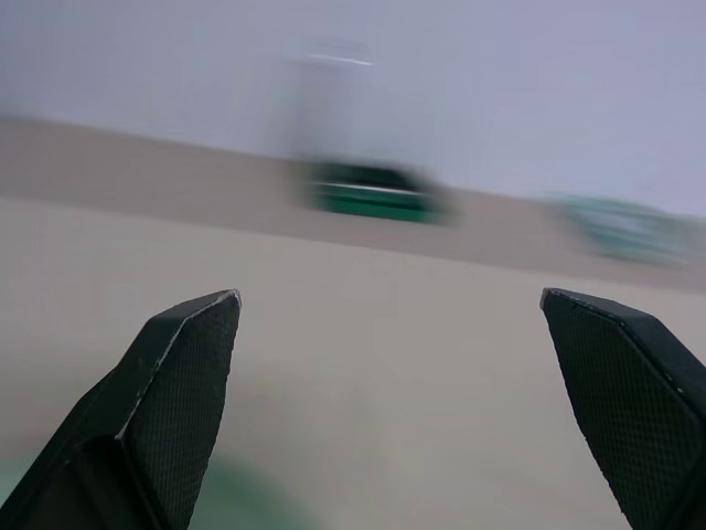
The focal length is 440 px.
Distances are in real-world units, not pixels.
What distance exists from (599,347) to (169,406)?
0.240 ft

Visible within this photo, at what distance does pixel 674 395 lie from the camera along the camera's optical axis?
6.0 cm

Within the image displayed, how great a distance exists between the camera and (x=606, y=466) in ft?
0.25

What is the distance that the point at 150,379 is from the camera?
0.06 meters

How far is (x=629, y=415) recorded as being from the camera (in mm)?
70

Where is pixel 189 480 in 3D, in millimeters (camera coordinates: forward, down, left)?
(71, 35, 27)

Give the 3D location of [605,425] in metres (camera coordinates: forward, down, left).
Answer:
(0.077, 0.028, -0.044)

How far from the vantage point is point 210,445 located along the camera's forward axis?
8.0 centimetres

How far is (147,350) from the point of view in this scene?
0.217 feet

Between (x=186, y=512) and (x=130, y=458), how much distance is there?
0.02 metres

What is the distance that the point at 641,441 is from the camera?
0.07 m

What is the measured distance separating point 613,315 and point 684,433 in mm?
22

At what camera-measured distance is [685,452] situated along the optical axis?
0.195 ft

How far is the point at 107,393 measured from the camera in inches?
2.37

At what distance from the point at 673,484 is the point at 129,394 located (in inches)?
3.01

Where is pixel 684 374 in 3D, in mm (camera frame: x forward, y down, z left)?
(62, 15, -47)

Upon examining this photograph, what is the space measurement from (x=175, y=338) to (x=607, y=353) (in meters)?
0.07
